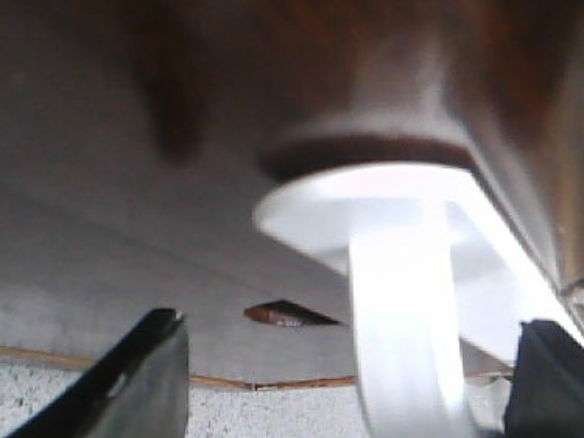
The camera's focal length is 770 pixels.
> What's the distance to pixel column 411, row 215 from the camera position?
I'd estimate 4 inches.
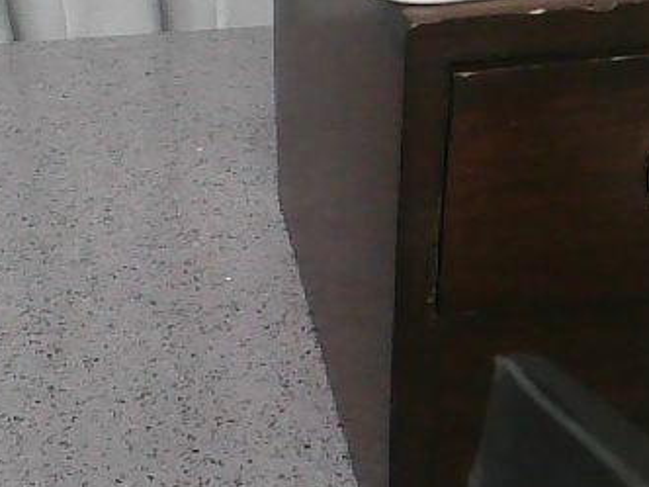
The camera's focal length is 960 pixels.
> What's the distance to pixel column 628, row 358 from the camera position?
I'd estimate 12 inches.
